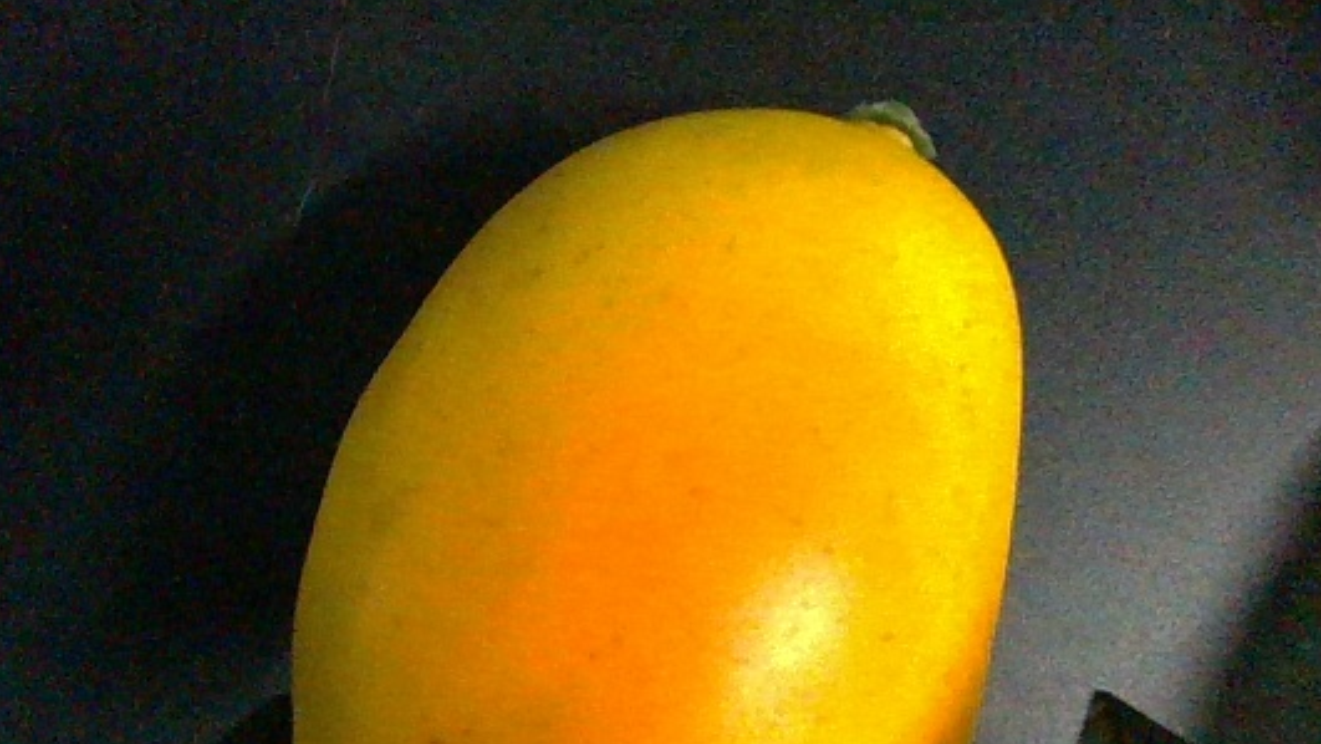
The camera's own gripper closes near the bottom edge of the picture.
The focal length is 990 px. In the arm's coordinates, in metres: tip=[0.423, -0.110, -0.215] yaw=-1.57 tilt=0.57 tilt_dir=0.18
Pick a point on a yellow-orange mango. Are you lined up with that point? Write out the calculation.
Yellow-orange mango: at (665, 461)
Where the gripper would land: (668, 722)
Gap right in the picture ≈ 0.001 m
Gap up in the picture ≈ 0.024 m
Picture right, in the arm's axes = (cos(yaw), sin(yaw)) = (cos(-1.57), sin(-1.57)) = (0.001, -1.000)
Picture up, in the arm's axes = (-sin(yaw), cos(yaw)) = (1.000, 0.001)
Move = gap right · picture right + gap up · picture up = 0.001 · (0.001, -1.000) + 0.024 · (1.000, 0.001) = (0.024, -0.001) m
Goal = tip + move = (0.423, -0.110) + (0.024, -0.001) = (0.447, -0.111) m
Length of the move = √(0.024² + (-0.001)²) = 0.024 m
Lined up (within 0.02 m)? 0.024 ≥ 0.02, so no
